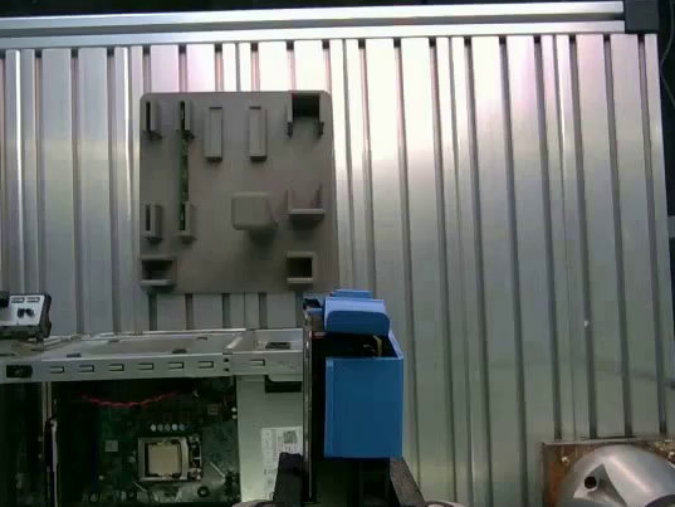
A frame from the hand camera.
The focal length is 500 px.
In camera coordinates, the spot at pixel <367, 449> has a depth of 0.126 metres.
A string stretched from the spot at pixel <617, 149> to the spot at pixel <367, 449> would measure 0.568 metres.
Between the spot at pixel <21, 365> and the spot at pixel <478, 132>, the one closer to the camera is the spot at pixel <21, 365>.
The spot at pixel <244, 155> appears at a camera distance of 0.538 metres.
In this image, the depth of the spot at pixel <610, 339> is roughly 0.564 metres.
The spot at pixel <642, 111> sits 0.579 metres from the camera.
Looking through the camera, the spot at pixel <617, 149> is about 0.573 metres away.
